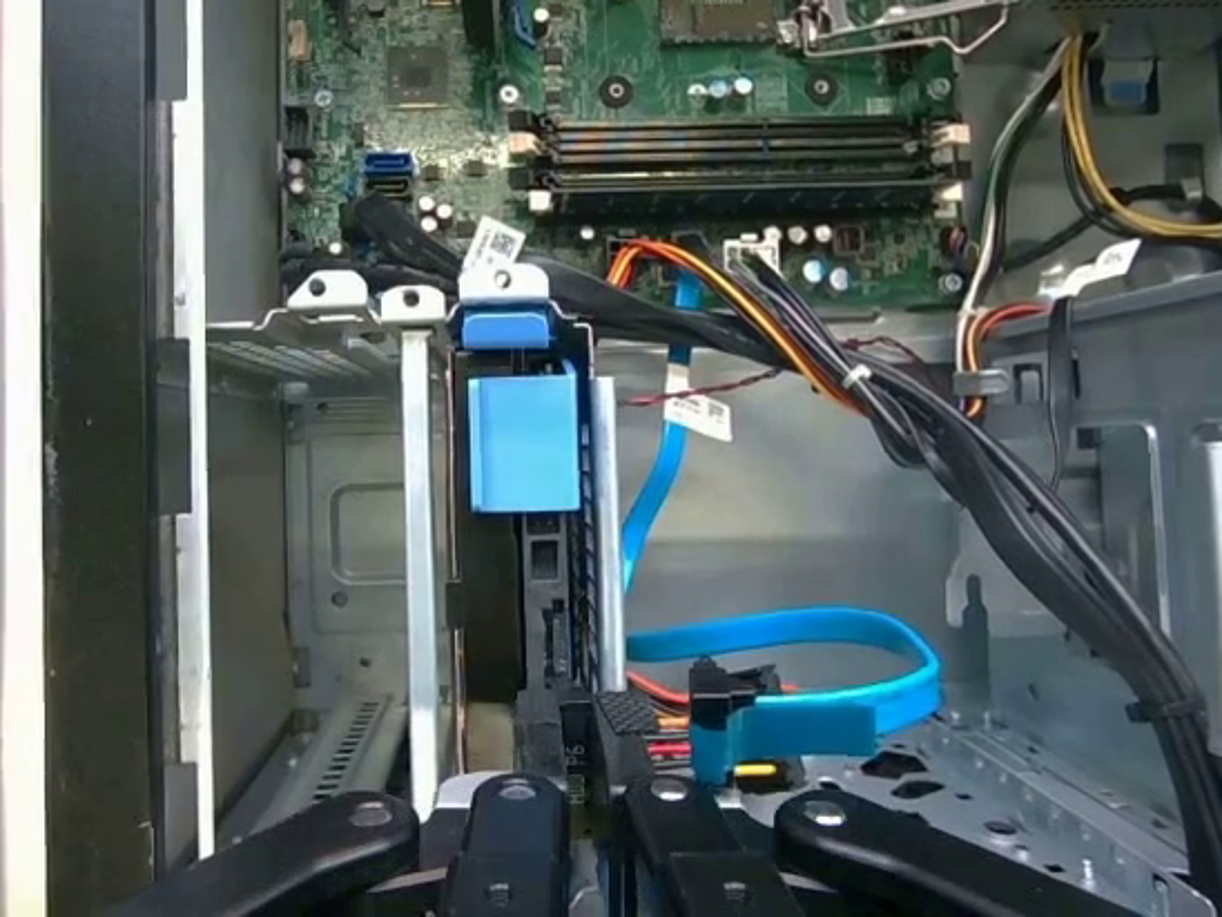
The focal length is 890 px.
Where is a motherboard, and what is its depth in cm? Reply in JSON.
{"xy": [542, 36], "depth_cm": 31.8}
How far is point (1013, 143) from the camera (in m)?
0.314
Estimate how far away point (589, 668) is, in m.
0.176
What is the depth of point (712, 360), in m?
0.273
